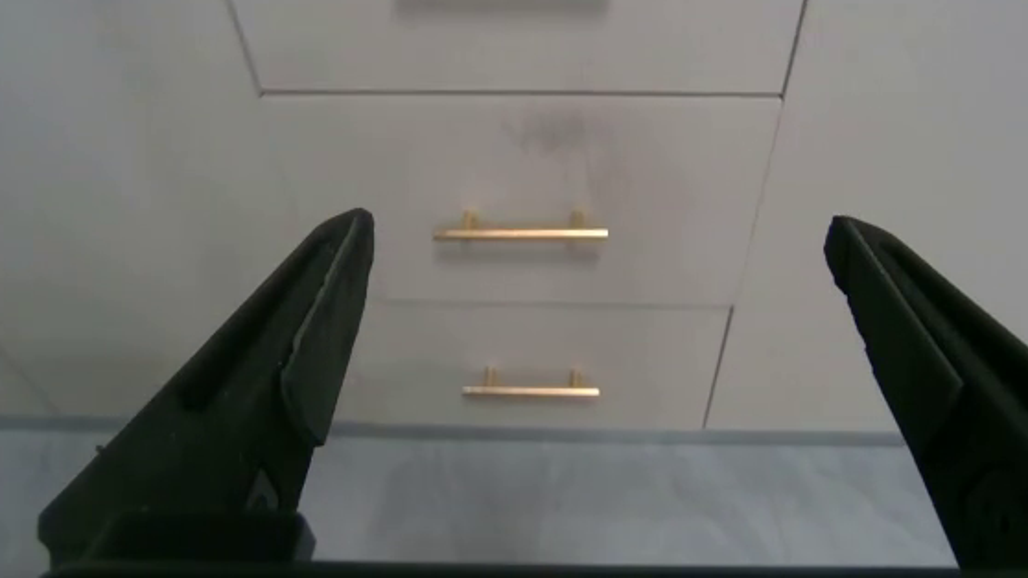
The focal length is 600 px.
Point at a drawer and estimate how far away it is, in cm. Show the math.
Position in the image: (667, 17)
Edge pixels: (234, 3), (800, 3)
Apparent size = 800 - 234 = 566 px
Actual size ≈ 37.0 cm
Distance = focal length × actual size / apparent size = 600 × 37.0 / 566 = 39.2 cm
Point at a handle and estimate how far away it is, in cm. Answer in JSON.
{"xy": [492, 391], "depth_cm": 62.8}
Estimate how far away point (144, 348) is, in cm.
64.9
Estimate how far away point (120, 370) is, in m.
0.679
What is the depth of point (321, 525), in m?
0.732
